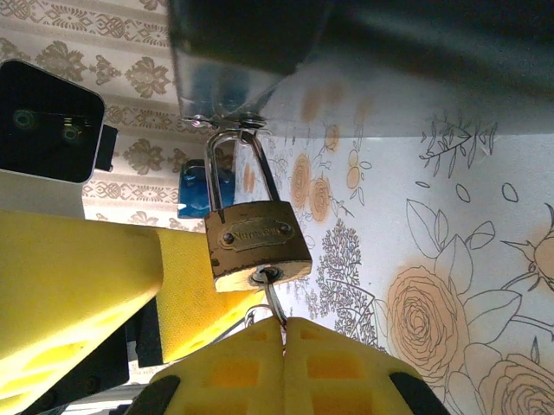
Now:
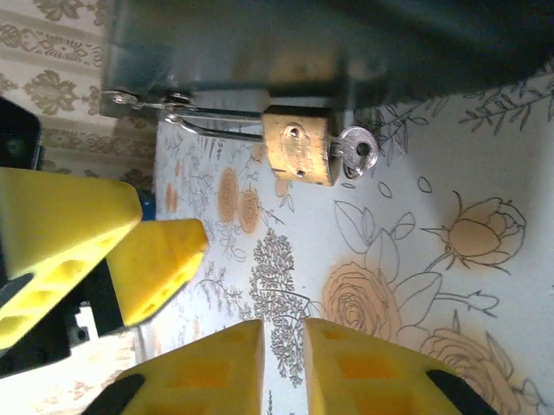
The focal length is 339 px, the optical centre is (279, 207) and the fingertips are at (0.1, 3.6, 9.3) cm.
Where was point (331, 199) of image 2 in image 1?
[403, 196]
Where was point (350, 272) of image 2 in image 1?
[418, 276]
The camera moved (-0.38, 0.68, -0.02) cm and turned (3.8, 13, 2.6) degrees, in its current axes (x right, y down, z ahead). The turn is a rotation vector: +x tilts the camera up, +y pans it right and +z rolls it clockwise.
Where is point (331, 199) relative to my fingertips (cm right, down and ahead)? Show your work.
In image 1: (403, 196)
Lens distortion: small
Without the rotation = (403, 196) rotated by (-3.8, -13, -2.6) degrees = (321, 215)
Parallax in y = 215 - 199 = 16 px
Pixels from centre = 215 - 207 = 8 px
Depth = (focal length * move down - pixels from centre * move ahead) / parallax = (339 * 0.68 - 8 * (-0.02)) / 16 = (230.52 - (-0.16)) / 16 = 230.68 / 16 = 14.4 cm
Right of the camera = (x - centre x) * depth / focal length = (331 - 279) * 14.4 / 339 = 2.2 cm
Down from the camera = (y - centre y) * depth / focal length = (199 - 207) * 14.4 / 339 = -0.3 cm
From the fingertips = (right, down, depth) - fingertips = (2.2, -0.3, 14.4) - (0.1, 3.6, 9.3) = (2.1, -3.9, 5.1) cm
Is that point where the fingertips would close? no
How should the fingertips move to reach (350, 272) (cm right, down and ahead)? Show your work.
In image 1: (418, 276)
Lens distortion: small
Without the rotation = (418, 276) rotated by (-3.8, -13, -2.6) degrees = (339, 290)
Parallax in y = 290 - 272 = 18 px
Pixels from centre = 290 - 207 = 83 px
Depth = (focal length * move down - pixels from centre * move ahead) / parallax = (339 * 0.68 - 83 * (-0.02)) / 18 = (230.52 - (-1.66)) / 18 = 232.18 / 18 = 12.9 cm
Right of the camera = (x - centre x) * depth / focal length = (350 - 279) * 12.9 / 339 = 2.7 cm
Down from the camera = (y - centre y) * depth / focal length = (272 - 207) * 12.9 / 339 = 2.5 cm
From the fingertips = (right, down, depth) - fingertips = (2.7, 2.5, 12.9) - (0.1, 3.6, 9.3) = (2.6, -1.1, 3.6) cm
Is that point where the fingertips would close? no
